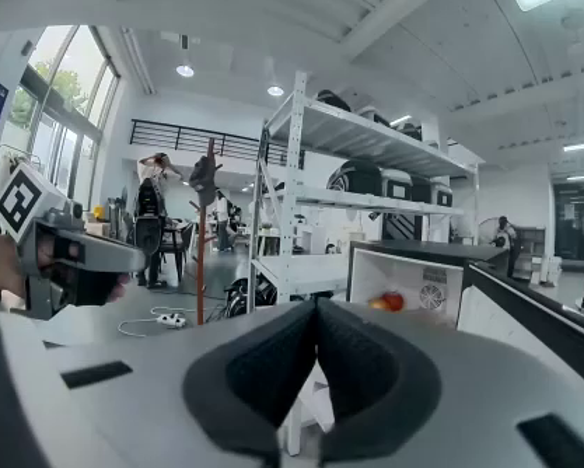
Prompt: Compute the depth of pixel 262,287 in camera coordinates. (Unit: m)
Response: approx. 1.820 meters

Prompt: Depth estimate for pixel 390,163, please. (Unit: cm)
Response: approx. 169.4 centimeters

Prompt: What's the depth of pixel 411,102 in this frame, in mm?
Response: approx. 1931 millimeters

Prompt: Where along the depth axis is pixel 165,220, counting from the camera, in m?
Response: approx. 2.495 meters

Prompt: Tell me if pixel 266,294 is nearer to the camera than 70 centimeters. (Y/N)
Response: N

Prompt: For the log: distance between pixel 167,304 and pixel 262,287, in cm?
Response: approx. 115.1 centimeters

